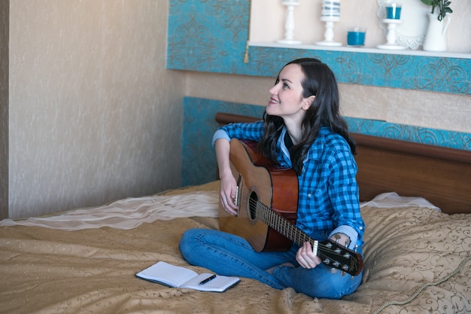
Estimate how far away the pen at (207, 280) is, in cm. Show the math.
Edges: (199, 284), (216, 275)
Real size across the line of sight ≈ 5.9 cm
Apparent size = √((216 − 199)² + (284 − 275)²) = 19 px
Focal length ≈ 590 px
Distance from the camera = focal length × real size ÷ apparent size = 590 × 5.9 ÷ 19 = 183.2 cm
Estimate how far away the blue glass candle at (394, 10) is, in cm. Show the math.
Edges: (394, 3), (394, 19)
Real size across the line of sight ≈ 7.0 cm
Apparent size = 19 − 3 = 16 px
Distance from the camera = focal length × real size ÷ apparent size = 590 × 7.0 ÷ 16 = 258.1 cm
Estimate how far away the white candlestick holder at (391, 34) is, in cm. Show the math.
Edges: (391, 18), (391, 49)
Real size across the line of sight ≈ 13.3 cm
Apparent size = 49 − 18 = 31 px
Distance from the camera = focal length × real size ÷ apparent size = 590 × 13.3 ÷ 31 = 253.1 cm
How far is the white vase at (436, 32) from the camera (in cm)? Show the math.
Edges: (436, 12), (431, 51)
Real size across the line of sight ≈ 16.2 cm
Apparent size = √((436 − 431)² + (51 − 12)²) = 39 px
Distance from the camera = focal length × real size ÷ apparent size = 590 × 16.2 ÷ 39 = 245.1 cm
